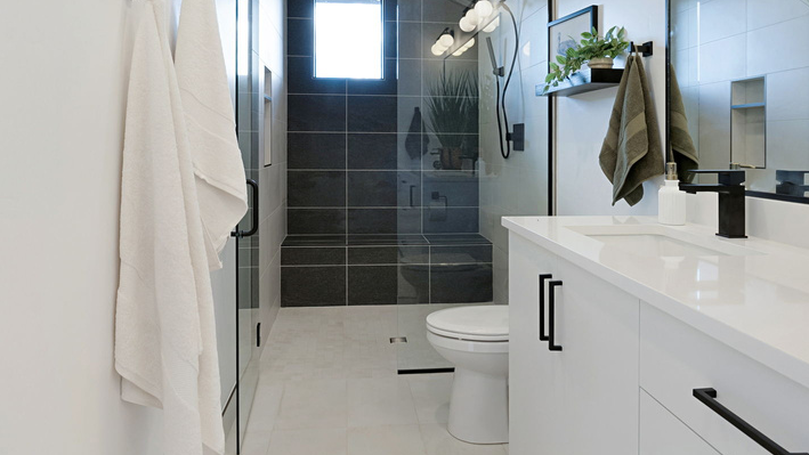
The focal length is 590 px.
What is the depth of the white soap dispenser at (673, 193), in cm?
172.3
